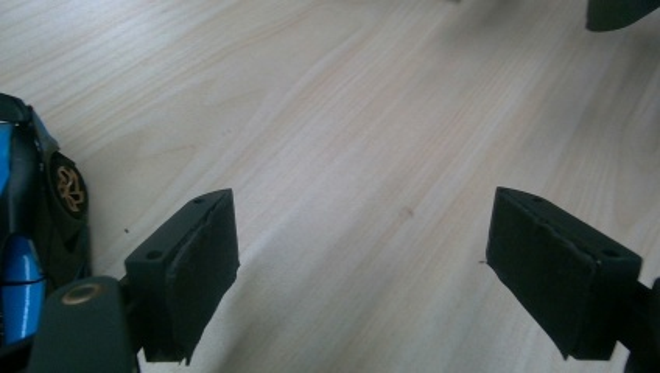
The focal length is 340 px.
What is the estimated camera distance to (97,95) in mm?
149

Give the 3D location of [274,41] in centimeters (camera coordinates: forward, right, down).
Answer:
(17.6, -2.9, -7.6)

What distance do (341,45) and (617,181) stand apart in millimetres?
154

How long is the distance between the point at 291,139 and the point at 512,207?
0.326 ft

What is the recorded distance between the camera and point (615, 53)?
20.6cm

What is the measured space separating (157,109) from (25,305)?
3.52 inches

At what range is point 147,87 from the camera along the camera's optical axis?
0.507 ft

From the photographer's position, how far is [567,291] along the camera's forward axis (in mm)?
60

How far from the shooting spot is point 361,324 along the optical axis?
0.404ft

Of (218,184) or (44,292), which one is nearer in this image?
(44,292)

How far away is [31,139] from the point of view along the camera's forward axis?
0.347ft

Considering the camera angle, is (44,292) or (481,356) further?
(481,356)

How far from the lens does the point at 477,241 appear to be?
0.142m

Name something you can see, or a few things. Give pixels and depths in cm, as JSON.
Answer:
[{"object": "toy car", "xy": [36, 226], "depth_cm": 9.9}]

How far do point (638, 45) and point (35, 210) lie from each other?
12.56 inches

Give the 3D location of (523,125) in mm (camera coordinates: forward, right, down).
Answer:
(173, 99, -32)

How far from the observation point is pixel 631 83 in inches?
7.74

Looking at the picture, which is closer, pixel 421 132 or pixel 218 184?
pixel 218 184
